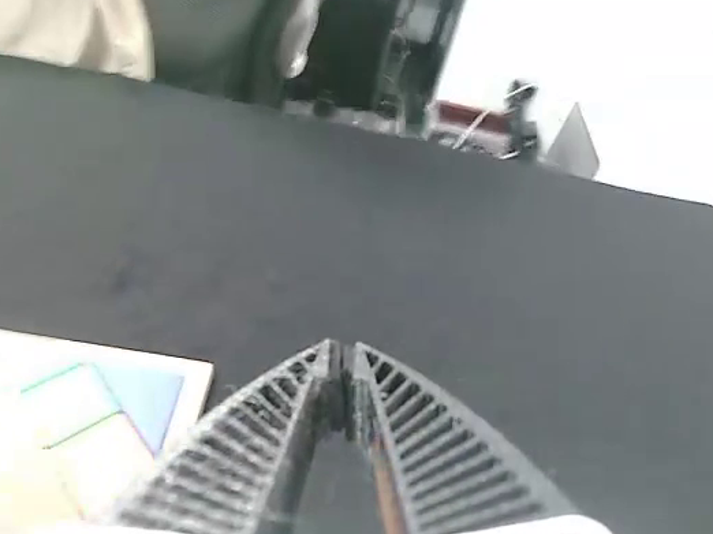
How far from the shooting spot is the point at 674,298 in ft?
1.379

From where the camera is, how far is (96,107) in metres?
0.453

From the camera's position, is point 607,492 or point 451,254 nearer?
point 607,492

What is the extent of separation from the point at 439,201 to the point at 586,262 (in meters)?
0.111

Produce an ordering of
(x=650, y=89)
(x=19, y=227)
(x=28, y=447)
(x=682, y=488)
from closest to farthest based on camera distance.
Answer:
(x=28, y=447) → (x=682, y=488) → (x=19, y=227) → (x=650, y=89)

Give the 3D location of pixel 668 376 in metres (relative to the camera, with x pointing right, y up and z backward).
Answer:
(0.190, -0.066, -0.377)

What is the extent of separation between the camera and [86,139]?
428 millimetres

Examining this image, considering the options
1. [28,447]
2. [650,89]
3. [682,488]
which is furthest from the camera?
[650,89]

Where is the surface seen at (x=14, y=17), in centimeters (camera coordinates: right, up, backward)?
(-26.9, 19.7, -49.1)

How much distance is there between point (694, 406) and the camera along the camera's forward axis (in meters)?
0.365

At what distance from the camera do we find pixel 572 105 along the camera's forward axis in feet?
4.520

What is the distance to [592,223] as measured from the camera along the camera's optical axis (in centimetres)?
45.7

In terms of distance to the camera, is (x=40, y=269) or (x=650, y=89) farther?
(x=650, y=89)

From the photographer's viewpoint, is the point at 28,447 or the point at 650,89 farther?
the point at 650,89

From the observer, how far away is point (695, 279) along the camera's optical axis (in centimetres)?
43.6

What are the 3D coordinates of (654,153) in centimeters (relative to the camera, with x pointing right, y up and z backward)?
(67.1, 25.5, -137.2)

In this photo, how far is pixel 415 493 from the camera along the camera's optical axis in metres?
0.084

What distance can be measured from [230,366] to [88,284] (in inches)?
3.74

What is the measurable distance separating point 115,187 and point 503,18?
1126mm

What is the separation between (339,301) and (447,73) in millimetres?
1184

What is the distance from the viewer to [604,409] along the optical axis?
354mm

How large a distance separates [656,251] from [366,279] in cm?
22.1

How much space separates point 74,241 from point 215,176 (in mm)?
99
